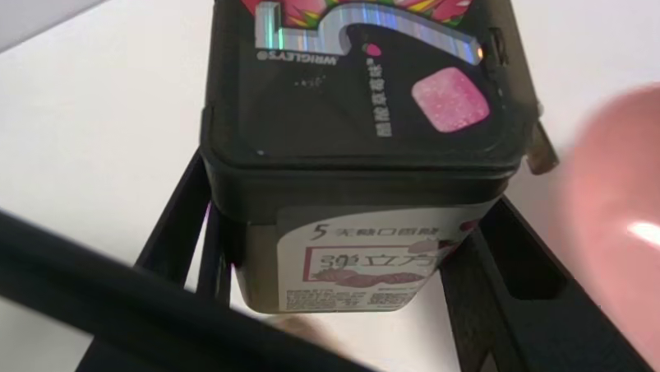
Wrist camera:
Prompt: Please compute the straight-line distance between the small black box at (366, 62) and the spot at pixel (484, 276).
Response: Roughly 0.048 m

